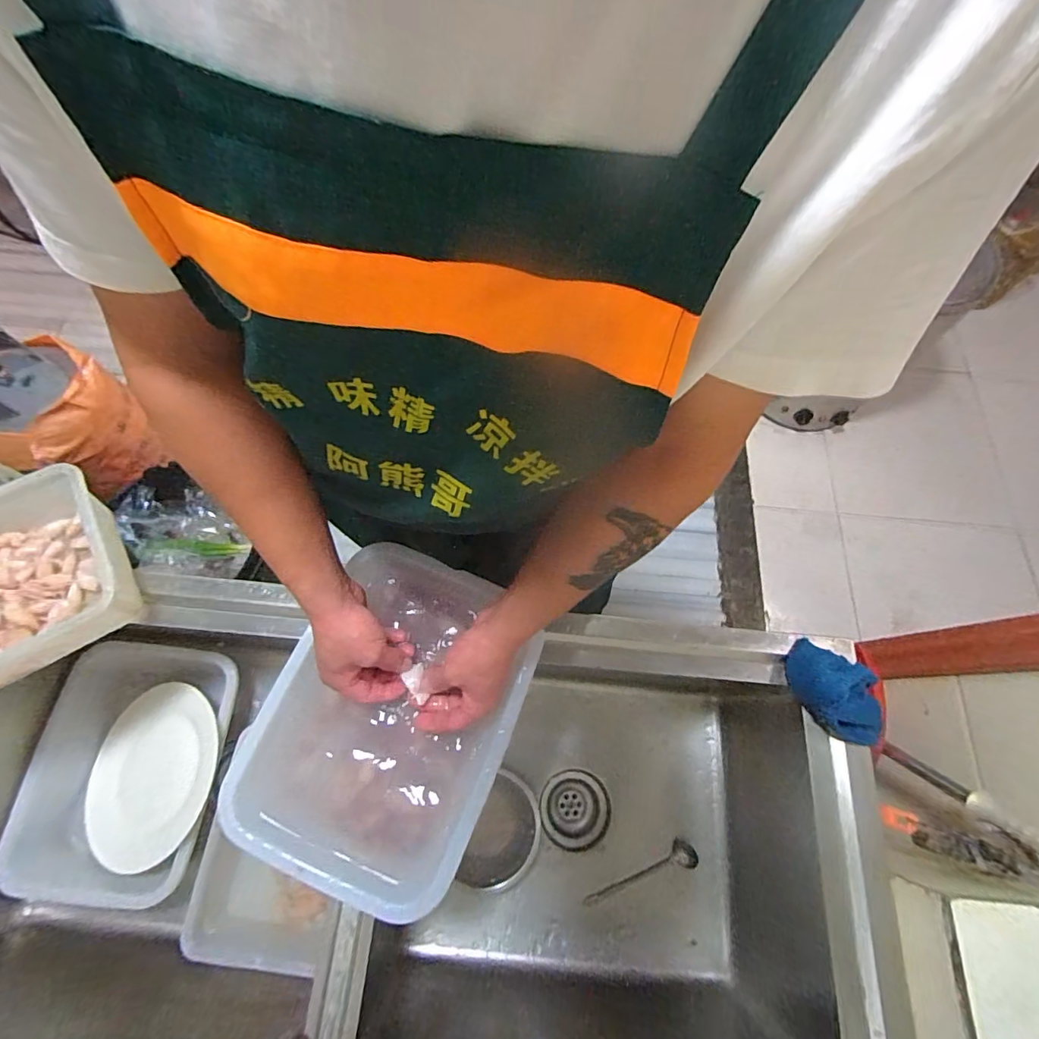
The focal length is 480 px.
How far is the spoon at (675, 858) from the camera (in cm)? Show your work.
Edge pixels: (584, 899), (699, 858)
Actual span across the line of sight: about 19.1 cm
Span in pixels = sqrt((699 - 584)^2 + (899 - 858)^2) = 122 px
Distance from the camera = focal length * actual span / span in pixels = 480 * 19.1 / 122 = 75.1 cm
